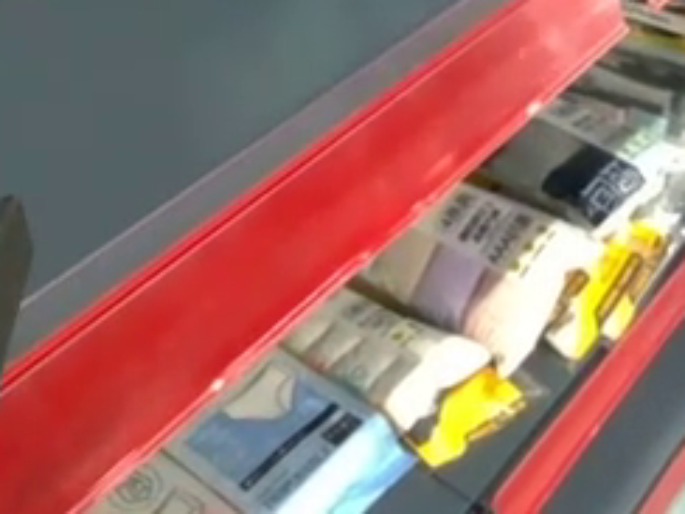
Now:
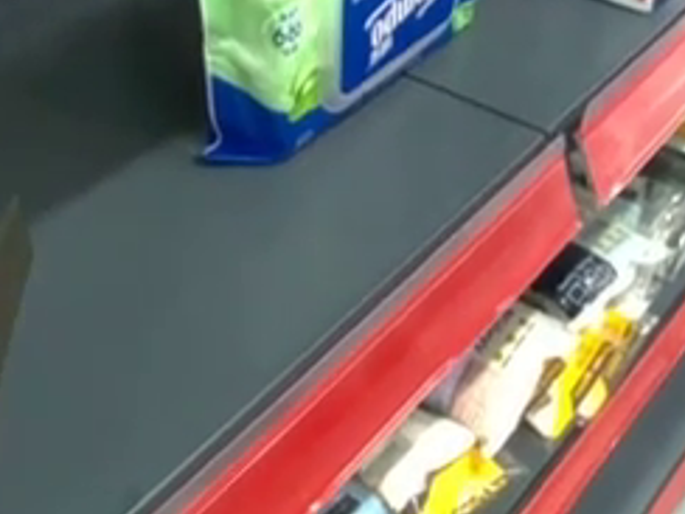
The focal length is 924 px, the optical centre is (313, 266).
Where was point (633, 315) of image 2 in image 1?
[660, 229]
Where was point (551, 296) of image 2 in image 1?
[574, 203]
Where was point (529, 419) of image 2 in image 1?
[549, 339]
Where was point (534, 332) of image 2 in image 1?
[555, 241]
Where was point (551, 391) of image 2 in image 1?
[573, 308]
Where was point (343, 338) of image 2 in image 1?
[343, 100]
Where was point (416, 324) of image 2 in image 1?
[434, 102]
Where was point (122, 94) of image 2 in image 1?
out of view
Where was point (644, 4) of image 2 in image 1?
out of view
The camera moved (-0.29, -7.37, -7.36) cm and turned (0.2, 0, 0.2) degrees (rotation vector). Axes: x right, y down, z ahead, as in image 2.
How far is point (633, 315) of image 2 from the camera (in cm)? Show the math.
Same point in image 1: (660, 229)
Lens distortion: small
Corrected for the turn = (660, 229) rotated by (-0.2, 0, -0.2) degrees = (660, 231)
Disparity in y = 231 - 315 = -84 px
Pixels from centre = 231 - 266 = -35 px
Depth = (focal length * move down - pixels from centre * move ahead) / disparity = (924 * (-7.37) - (-35) * (-7.36)) / (-84) = (-6809.88 - 257.6) / (-84) = -7067.48 / (-84) = 84.1 cm
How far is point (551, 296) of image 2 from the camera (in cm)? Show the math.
Same point in image 1: (574, 203)
Lens distortion: small
Corrected for the turn = (574, 203) rotated by (-0.2, 0, -0.2) degrees = (574, 205)
Disparity in y = 205 - 296 = -91 px
Pixels from centre = 205 - 266 = -61 px
Depth = (focal length * move down - pixels from centre * move ahead) / disparity = (924 * (-7.37) - (-61) * (-7.36)) / (-91) = (-6809.88 - 448.96) / (-91) = -7258.84 / (-91) = 79.8 cm
